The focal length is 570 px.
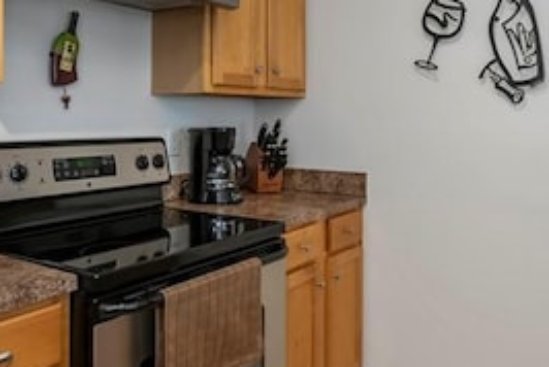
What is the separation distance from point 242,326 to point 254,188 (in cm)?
105

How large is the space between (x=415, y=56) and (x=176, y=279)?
1.43 m

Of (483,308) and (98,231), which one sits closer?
(98,231)

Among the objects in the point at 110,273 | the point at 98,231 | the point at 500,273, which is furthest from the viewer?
the point at 500,273

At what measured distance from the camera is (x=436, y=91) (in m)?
2.37

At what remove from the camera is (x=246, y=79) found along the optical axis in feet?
7.89

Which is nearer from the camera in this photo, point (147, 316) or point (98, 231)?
point (147, 316)

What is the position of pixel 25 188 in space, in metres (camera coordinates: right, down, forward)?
(-0.81, 0.01, 1.91)

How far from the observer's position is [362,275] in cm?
265

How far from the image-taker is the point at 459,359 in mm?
2452

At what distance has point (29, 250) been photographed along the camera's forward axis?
5.43ft

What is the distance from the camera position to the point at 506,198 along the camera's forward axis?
2252mm

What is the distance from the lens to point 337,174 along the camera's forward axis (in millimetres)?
2681

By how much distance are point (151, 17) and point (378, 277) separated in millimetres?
1517

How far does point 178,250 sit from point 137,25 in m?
1.16

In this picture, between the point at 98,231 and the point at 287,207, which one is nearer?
the point at 98,231

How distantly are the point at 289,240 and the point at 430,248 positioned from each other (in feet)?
2.25

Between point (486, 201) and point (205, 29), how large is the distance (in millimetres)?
1314

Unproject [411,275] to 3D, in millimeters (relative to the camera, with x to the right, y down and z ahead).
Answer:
(592, 383, 2528)

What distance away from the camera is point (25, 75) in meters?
2.00

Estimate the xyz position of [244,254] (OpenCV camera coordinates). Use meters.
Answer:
(-0.09, 0.21, 1.85)

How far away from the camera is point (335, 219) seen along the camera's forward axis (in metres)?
2.42

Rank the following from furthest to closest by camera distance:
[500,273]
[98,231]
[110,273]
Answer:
[500,273], [98,231], [110,273]
